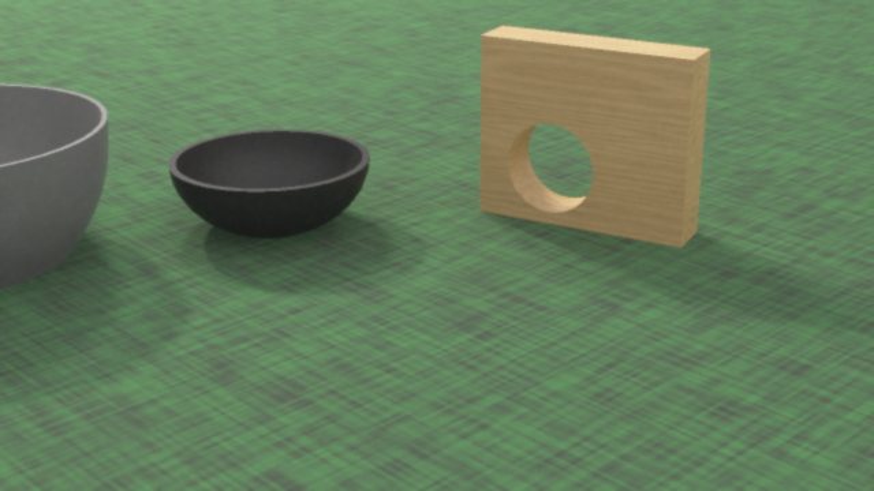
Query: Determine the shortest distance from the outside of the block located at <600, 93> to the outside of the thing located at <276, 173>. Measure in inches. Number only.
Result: 1.9
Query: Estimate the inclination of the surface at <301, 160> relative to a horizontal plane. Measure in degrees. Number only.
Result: 62
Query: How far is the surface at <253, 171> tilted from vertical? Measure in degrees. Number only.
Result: 37
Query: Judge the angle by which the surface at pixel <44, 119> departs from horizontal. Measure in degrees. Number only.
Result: 83
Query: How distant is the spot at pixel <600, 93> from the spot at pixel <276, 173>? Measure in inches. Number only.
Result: 5.9
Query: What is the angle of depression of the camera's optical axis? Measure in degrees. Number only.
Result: 22
